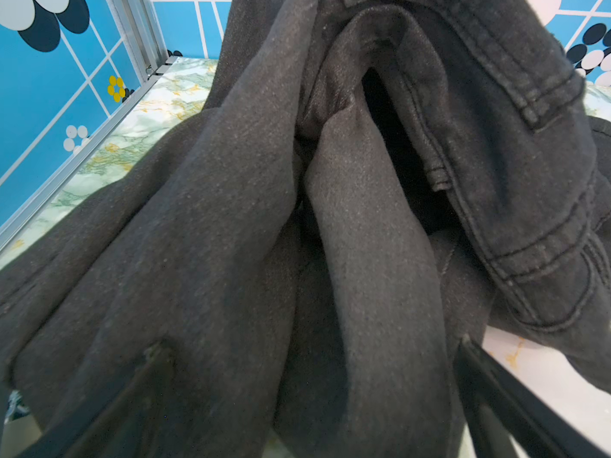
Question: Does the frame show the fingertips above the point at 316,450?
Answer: Yep.

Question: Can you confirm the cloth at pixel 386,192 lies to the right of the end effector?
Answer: Yep.

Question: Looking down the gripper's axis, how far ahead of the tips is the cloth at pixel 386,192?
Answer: About 40 mm.

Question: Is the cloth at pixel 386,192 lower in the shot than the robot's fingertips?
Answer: Nope.

